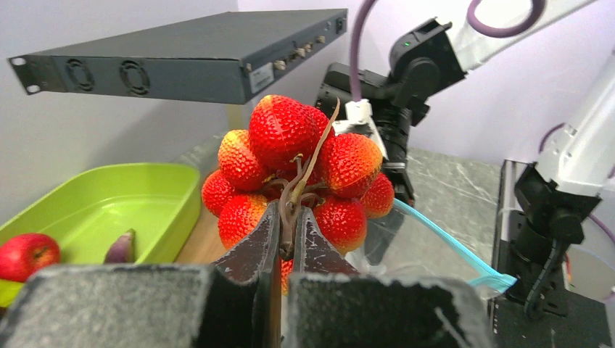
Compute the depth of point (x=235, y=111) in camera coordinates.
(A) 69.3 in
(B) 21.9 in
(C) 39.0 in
(B) 21.9 in
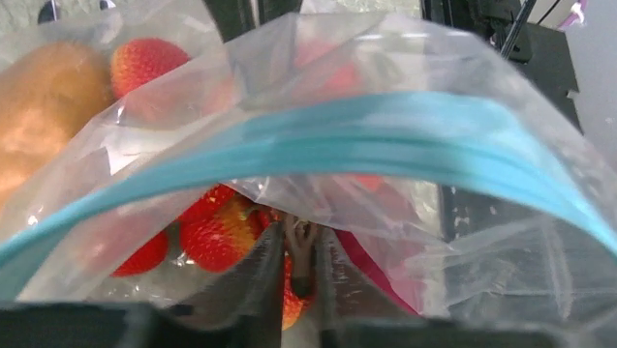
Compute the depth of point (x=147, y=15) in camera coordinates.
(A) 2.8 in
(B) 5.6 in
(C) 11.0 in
(C) 11.0 in
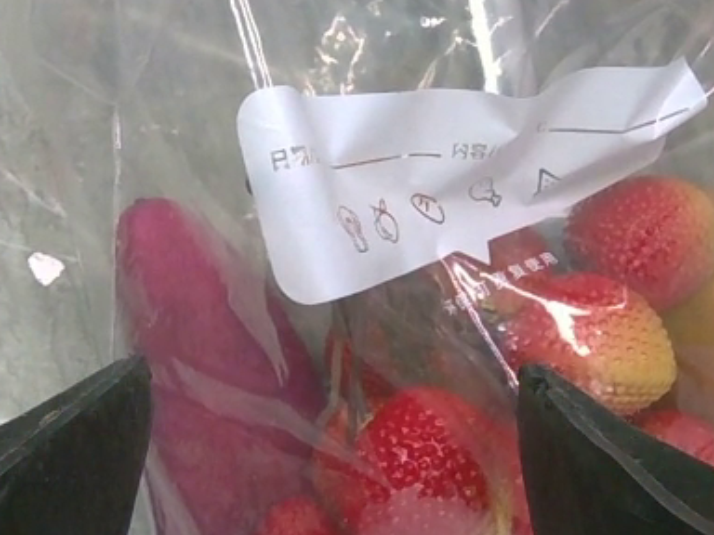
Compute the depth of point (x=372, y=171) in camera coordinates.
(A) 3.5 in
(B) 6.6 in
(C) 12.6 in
(B) 6.6 in
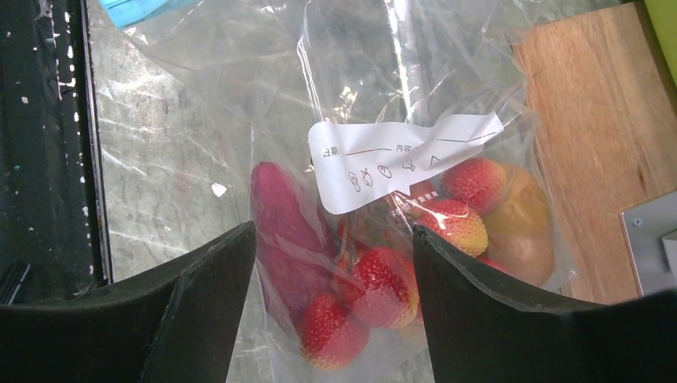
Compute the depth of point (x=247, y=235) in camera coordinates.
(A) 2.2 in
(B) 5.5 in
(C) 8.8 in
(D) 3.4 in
(B) 5.5 in
